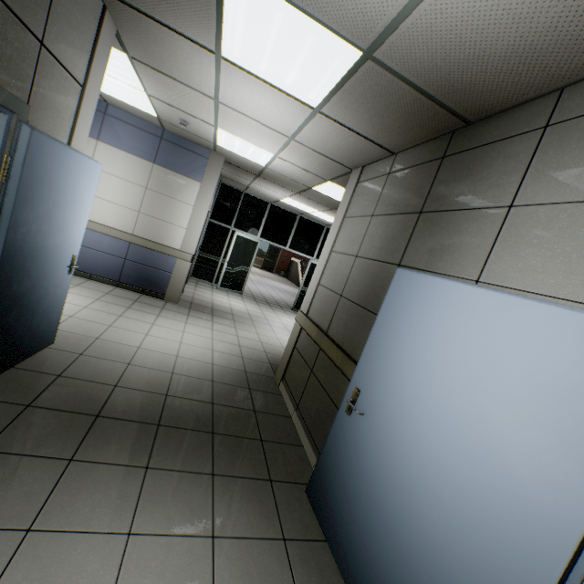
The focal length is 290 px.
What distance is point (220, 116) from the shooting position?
3988 millimetres

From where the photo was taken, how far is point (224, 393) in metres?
3.57

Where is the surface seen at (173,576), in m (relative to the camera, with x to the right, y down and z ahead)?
(-0.65, 1.55, 1.60)

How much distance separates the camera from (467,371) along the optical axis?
60.9 inches

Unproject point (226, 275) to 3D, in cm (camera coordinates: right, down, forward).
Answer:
(-213, -55, 955)

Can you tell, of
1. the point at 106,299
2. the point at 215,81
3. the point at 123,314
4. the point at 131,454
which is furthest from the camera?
the point at 106,299

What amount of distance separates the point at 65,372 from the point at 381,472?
119 inches

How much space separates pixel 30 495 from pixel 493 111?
3874mm

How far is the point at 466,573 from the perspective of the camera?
4.27 feet

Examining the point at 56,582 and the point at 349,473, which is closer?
the point at 56,582

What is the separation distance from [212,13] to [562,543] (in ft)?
11.4

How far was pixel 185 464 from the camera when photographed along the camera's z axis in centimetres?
235

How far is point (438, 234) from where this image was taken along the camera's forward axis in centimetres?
227

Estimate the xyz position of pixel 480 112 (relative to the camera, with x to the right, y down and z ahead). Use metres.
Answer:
(1.36, -1.30, 2.11)

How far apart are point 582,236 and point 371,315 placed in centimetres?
157

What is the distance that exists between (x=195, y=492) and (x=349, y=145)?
12.1ft

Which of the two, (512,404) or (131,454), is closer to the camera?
(512,404)

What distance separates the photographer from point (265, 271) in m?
23.1

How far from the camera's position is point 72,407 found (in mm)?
2496

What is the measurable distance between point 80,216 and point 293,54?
248 centimetres

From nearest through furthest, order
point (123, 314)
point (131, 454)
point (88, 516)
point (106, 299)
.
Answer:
1. point (88, 516)
2. point (131, 454)
3. point (123, 314)
4. point (106, 299)

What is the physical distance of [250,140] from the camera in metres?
4.48

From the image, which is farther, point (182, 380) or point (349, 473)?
point (182, 380)
